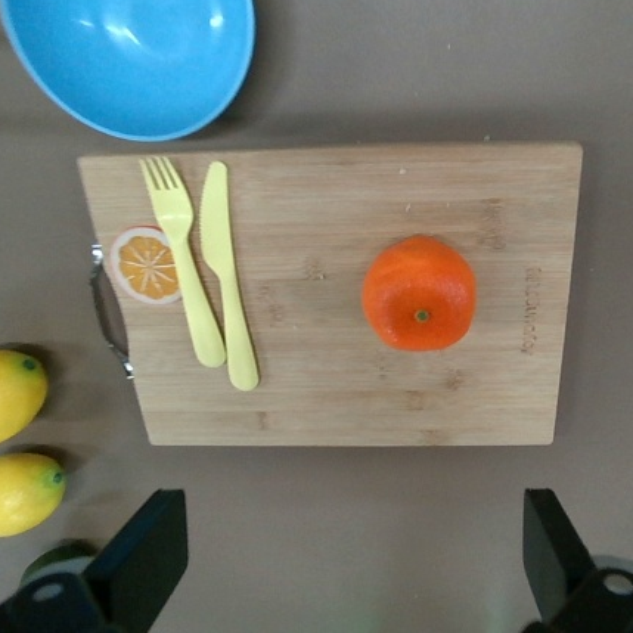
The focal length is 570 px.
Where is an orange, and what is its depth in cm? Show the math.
Position in the image: (419, 286)
Edges: (419, 235), (419, 350)
Apparent span = 350 - 235 = 115 px
True span ≈ 7.3 cm
Distance = focal length · true span / apparent span = 570 · 7.3 / 115 = 36.2 cm
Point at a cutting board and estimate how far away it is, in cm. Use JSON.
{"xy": [315, 211], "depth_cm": 38.3}
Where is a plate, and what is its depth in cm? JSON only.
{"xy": [127, 19], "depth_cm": 33.6}
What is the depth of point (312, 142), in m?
0.378
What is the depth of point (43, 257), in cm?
41.6
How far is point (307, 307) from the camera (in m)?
0.413
